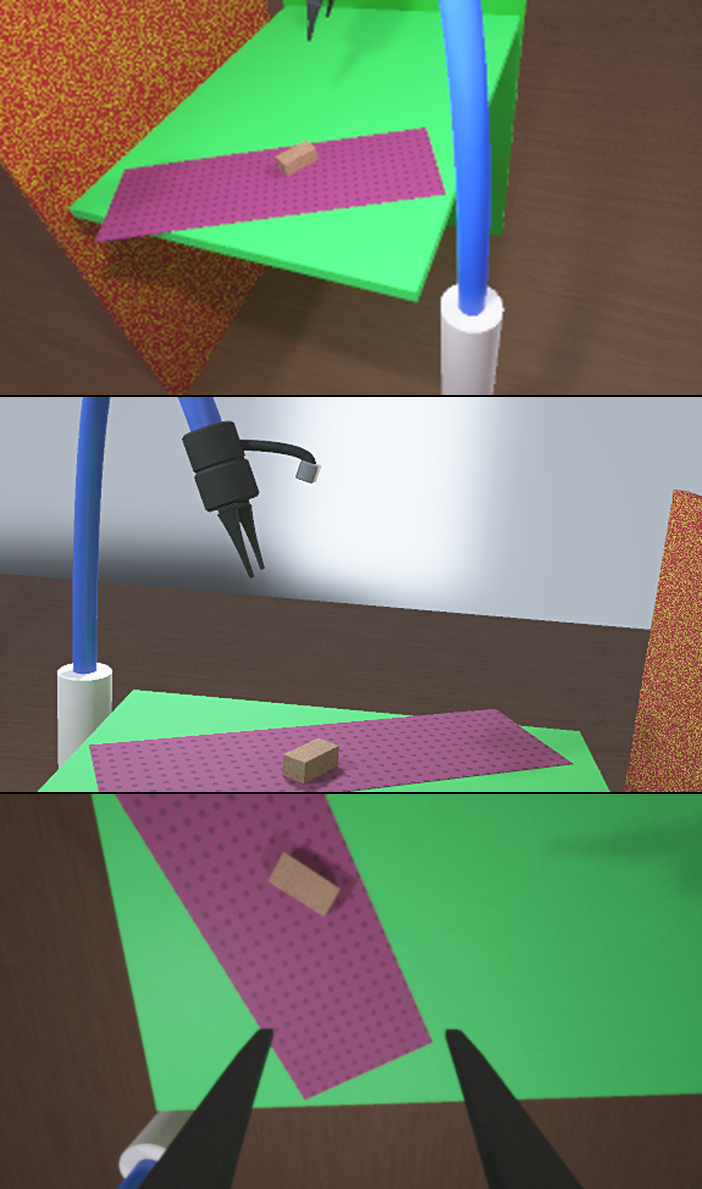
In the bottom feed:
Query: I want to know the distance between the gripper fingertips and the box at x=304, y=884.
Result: roughly 26.9 cm
